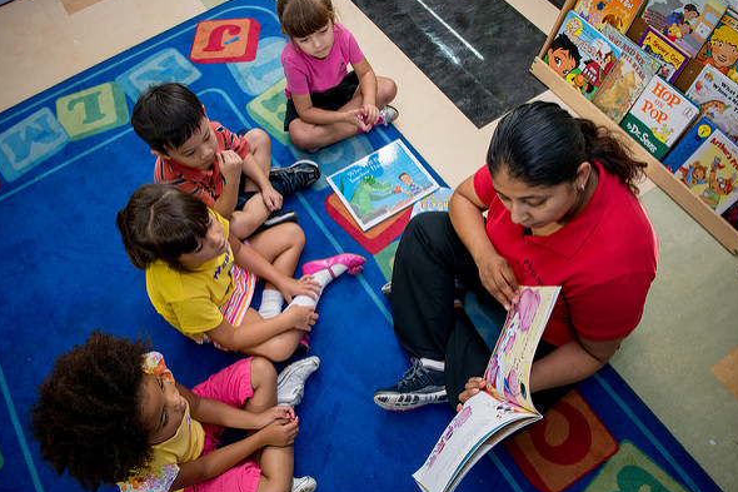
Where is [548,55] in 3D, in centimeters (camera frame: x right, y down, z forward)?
(87, -93, 226)

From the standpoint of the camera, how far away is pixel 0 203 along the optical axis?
2132 millimetres

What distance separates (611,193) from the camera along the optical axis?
110cm

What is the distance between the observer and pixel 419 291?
160cm

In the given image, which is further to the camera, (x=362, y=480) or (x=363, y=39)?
(x=363, y=39)

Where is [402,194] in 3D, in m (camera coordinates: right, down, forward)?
(0.15, -0.23, 2.05)

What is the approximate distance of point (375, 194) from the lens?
205 centimetres

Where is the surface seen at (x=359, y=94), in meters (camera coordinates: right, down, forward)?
(-0.04, -0.70, 2.17)

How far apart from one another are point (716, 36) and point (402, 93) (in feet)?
4.18

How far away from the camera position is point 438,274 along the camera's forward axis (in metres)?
1.56

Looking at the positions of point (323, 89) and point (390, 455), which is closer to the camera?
point (390, 455)

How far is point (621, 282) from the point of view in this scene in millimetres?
1082

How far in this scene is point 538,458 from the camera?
1.56 meters

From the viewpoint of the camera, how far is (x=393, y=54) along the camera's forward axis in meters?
2.46

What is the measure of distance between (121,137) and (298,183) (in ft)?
3.12

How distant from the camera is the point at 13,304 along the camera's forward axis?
75.2 inches

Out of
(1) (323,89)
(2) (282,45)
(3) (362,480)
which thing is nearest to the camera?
(3) (362,480)

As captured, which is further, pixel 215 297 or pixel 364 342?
pixel 364 342

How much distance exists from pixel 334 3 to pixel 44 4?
5.59ft

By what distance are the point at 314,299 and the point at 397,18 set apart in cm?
173

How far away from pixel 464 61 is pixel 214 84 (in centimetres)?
130

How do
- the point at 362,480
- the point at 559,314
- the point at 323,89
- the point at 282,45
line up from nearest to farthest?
the point at 559,314
the point at 362,480
the point at 323,89
the point at 282,45

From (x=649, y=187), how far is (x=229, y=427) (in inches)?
78.8
